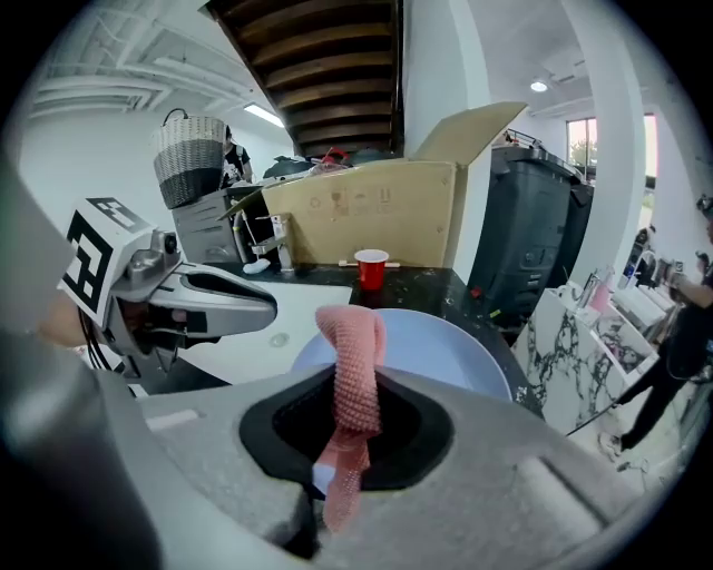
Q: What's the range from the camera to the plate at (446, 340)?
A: approximately 229 mm
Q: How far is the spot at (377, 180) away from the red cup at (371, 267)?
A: approximately 206 mm
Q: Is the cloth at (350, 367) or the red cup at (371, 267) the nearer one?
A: the cloth
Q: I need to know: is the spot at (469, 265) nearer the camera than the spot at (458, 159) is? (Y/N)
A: N
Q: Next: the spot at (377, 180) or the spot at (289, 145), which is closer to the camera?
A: the spot at (377, 180)
